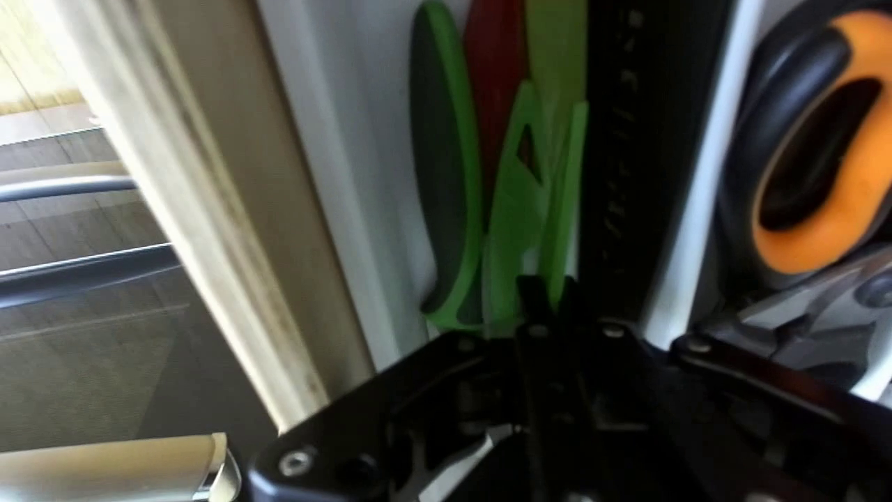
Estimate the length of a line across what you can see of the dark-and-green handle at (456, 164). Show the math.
Physical size ≈ 2.1 cm
Edges: (414, 166), (480, 163)
Size in pixels = sqrt((480 - 414)^2 + (166 - 163)^2) = 66 px
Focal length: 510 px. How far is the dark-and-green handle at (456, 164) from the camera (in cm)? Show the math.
Distance from the camera = focal length * physical size / size in pixels = 510 * 2.1 / 66 = 16.2 cm
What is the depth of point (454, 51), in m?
0.14
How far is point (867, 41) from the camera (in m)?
0.09
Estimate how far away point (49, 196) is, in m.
0.46
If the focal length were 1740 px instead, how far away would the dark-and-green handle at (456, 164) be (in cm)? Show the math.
Distance from the camera = focal length * physical size / size in pixels = 1740 * 2.1 / 66 = 55.4 cm
